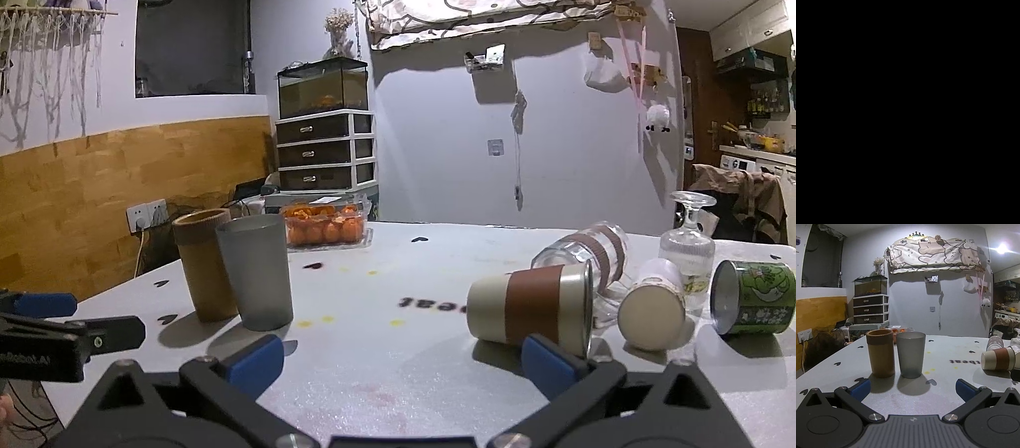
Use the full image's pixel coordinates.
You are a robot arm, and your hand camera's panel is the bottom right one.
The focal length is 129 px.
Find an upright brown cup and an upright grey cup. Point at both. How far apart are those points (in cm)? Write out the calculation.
Upright brown cup: pixel (881, 353), depth ≈ 31.3 cm
Upright grey cup: pixel (911, 354), depth ≈ 31.6 cm
Gap across the image ≈ 7.4 cm
Depth gap = 31.6 - 31.3 = 0.3 cm
Straight-line distance = √(gap across the image² + depth gap²) = √(7.4² + 0.3²) = 7.4 cm
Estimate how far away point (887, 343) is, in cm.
31.0
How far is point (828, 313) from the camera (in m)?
1.062
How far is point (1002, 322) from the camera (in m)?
1.136
